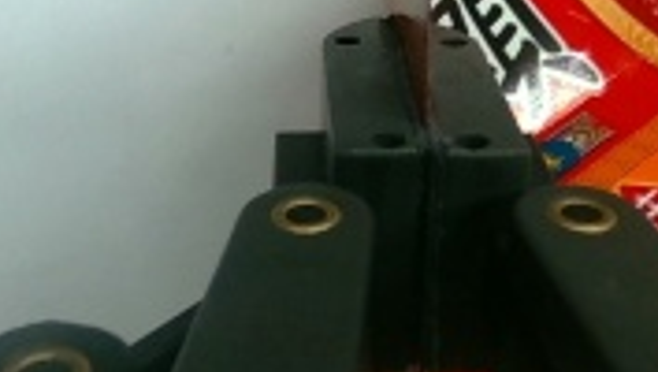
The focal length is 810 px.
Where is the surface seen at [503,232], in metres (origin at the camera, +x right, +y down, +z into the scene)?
(0.017, 0.004, 0.080)

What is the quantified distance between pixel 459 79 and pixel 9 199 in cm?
6.5

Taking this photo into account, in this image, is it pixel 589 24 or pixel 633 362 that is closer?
pixel 633 362

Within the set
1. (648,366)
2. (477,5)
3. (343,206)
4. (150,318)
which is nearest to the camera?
(648,366)

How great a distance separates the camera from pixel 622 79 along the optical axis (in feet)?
0.426

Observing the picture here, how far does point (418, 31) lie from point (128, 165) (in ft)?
0.159

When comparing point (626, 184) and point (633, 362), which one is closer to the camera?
point (633, 362)

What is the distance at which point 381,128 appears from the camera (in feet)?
0.295

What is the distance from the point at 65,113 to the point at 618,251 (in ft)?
0.279

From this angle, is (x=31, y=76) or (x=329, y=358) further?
(x=31, y=76)

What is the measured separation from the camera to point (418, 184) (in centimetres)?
8.5

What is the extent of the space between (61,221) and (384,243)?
0.052 meters

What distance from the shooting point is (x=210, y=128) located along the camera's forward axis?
0.127 meters

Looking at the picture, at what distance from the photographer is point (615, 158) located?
118 mm

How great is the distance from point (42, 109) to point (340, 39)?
4.6cm

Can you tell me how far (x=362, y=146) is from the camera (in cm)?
8.5

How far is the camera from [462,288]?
0.086 meters

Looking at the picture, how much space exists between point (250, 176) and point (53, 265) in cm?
3.1

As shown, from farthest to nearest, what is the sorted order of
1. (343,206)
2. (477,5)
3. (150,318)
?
(477,5), (150,318), (343,206)

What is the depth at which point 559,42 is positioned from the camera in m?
0.133

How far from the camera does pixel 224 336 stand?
6.2 cm

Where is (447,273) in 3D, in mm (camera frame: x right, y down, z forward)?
(13, 9, 86)

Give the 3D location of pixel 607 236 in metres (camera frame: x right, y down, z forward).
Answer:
(0.025, 0.004, 0.073)
